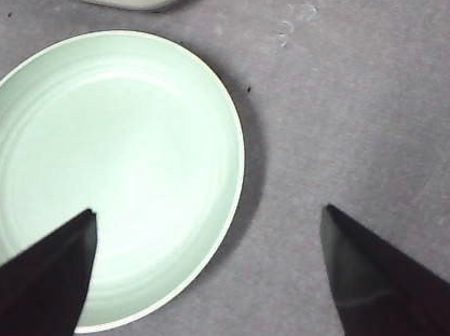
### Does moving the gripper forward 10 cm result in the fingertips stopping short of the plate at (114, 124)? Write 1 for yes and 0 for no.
1

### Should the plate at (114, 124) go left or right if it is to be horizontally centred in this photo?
right

